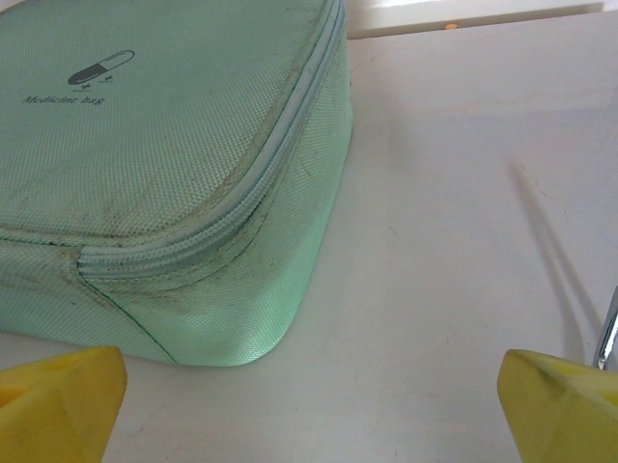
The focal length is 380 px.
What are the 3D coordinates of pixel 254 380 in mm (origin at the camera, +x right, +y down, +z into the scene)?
(-23, 67, 168)

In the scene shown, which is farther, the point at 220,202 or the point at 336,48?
the point at 336,48

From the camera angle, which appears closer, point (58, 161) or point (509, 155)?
point (58, 161)

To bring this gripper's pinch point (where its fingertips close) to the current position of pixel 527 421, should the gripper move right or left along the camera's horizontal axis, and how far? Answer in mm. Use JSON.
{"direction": "right", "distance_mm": 48}

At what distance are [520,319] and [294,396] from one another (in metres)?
0.106

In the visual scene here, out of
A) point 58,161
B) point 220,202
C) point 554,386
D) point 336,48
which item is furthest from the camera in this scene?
point 336,48

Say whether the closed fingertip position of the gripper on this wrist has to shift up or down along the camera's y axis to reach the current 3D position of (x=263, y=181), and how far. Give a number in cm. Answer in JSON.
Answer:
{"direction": "up", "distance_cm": 5.1}

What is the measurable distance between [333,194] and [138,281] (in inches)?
5.17

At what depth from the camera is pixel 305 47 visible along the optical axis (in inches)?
6.87

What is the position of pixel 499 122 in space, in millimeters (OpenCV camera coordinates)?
(135, -75, 261)

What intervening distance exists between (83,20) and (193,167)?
20.2 cm

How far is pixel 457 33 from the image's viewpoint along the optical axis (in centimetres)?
35.6

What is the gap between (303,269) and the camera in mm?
183

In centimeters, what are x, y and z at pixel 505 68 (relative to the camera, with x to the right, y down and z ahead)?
(16.2, -13.2, 30.5)

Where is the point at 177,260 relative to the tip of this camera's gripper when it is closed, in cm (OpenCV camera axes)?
(-4.1, -2.5, 2.1)

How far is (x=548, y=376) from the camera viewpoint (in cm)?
7.6

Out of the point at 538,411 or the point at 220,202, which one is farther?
the point at 220,202

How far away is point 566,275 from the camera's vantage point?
7.08 inches

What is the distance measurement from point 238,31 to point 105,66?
0.076 metres

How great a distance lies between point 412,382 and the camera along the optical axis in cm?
15.9

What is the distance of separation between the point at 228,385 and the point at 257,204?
90 mm

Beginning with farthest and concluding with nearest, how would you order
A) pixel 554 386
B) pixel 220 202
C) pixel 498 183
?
pixel 498 183 > pixel 220 202 > pixel 554 386

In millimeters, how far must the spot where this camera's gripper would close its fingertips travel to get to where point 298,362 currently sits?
82

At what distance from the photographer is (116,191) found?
127mm

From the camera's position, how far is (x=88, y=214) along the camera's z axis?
0.122m

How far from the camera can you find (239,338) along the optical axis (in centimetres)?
15.4

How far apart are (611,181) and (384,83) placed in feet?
0.575
